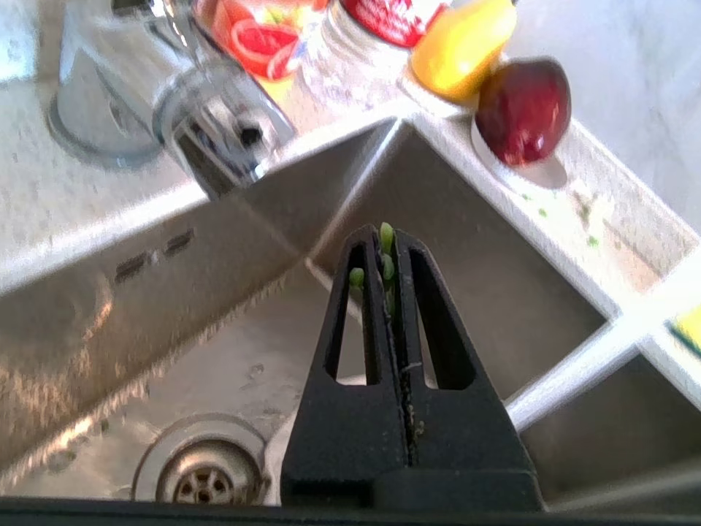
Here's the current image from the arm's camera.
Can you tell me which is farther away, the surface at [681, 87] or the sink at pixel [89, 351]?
the surface at [681, 87]
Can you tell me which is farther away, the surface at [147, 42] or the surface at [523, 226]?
the surface at [523, 226]
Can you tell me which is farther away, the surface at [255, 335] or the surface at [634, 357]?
the surface at [255, 335]
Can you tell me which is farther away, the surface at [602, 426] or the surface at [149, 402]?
the surface at [602, 426]
